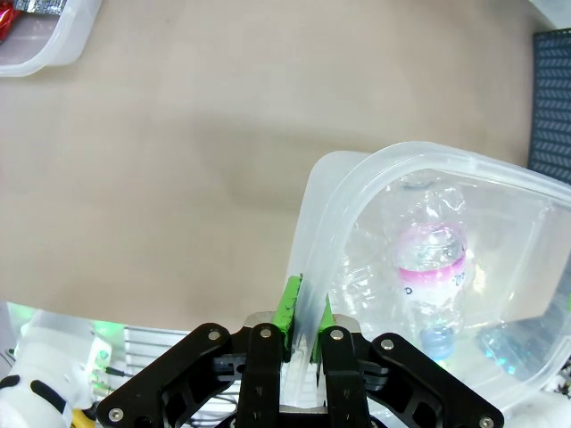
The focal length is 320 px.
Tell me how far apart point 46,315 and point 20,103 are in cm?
35.1

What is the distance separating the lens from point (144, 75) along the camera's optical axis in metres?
0.273

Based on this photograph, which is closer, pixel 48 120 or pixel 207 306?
pixel 48 120

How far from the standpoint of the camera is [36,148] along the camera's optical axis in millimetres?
262

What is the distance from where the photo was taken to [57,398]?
0.308 metres

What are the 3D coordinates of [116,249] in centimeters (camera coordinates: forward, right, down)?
(31.5, -18.2, 3.3)

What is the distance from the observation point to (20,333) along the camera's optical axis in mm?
393

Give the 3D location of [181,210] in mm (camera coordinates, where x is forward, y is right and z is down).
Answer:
(322, -107, -8)

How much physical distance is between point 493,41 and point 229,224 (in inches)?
17.57

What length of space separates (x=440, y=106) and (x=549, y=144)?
0.214 meters

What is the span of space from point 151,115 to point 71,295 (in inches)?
8.97

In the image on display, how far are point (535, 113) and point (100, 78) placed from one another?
0.599 m

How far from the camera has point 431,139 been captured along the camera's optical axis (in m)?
0.367

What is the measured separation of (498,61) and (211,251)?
0.471 metres

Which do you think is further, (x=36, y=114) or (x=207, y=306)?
(x=207, y=306)

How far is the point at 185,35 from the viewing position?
0.271m

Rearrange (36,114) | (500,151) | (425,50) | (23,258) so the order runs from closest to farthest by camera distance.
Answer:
1. (36,114)
2. (23,258)
3. (425,50)
4. (500,151)

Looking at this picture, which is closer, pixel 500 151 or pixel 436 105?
pixel 436 105

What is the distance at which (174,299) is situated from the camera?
0.348 m

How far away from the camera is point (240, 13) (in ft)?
0.907

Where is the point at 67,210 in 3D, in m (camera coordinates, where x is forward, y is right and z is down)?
(0.290, -0.232, -0.008)

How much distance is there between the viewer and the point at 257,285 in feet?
1.205

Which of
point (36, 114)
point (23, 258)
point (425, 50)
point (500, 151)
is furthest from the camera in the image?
point (500, 151)
